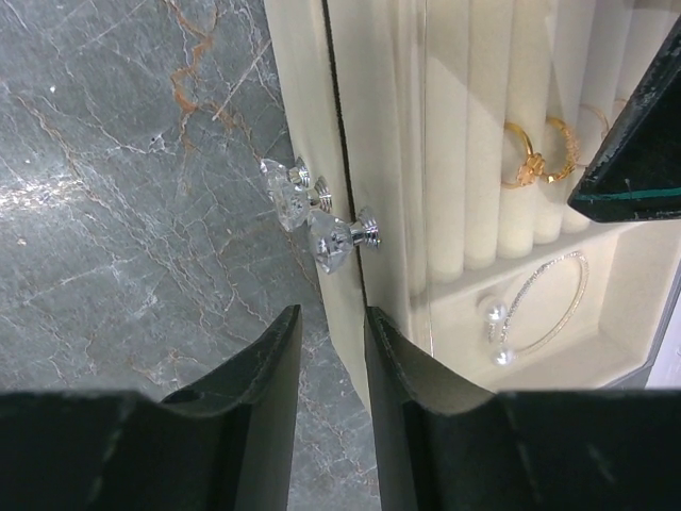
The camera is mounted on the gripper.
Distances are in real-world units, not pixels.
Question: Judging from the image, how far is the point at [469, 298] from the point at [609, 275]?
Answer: 82 millimetres

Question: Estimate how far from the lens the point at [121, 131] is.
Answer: 165 millimetres

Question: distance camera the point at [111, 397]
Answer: 35 millimetres

